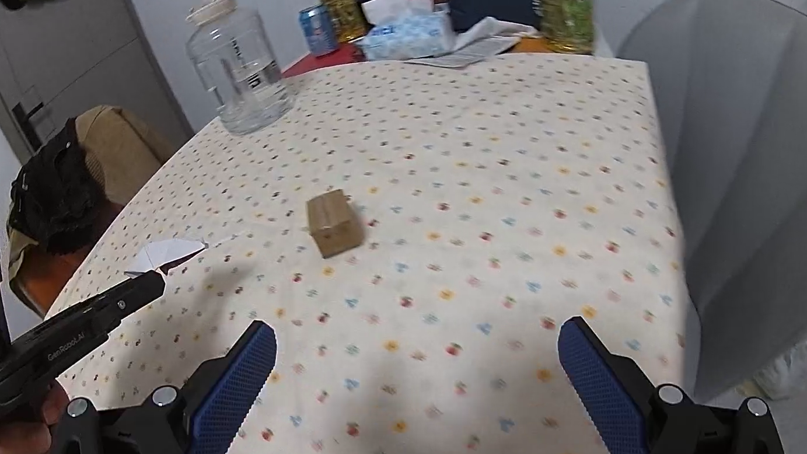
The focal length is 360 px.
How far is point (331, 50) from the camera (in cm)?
69.9
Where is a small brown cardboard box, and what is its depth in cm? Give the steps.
Position in the image: (335, 230)
Endpoints: (309, 232), (355, 214)
Size in pixels = √((355 - 309)² + (232 - 214)²) = 49 px
True size ≈ 3.6 cm
Depth = focal length · true size / size in pixels = 360 · 3.6 / 49 = 26.4 cm
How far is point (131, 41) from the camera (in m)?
1.187
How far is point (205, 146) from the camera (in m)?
0.499
